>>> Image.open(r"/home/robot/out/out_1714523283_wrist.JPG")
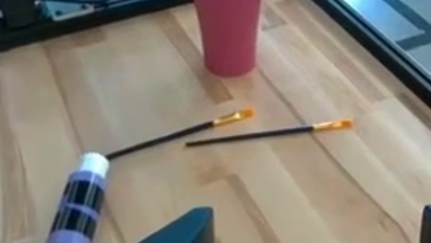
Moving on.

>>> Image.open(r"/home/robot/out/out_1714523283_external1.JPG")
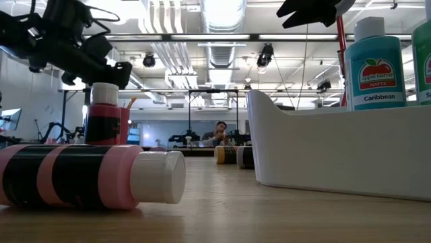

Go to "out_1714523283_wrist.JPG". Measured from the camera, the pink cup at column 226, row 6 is 0.52 m away.
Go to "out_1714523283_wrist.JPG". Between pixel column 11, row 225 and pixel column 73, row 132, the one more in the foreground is pixel column 11, row 225.
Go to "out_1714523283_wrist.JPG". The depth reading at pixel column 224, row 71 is 0.58 m.
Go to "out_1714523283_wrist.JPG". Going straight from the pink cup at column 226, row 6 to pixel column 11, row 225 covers 0.28 m.
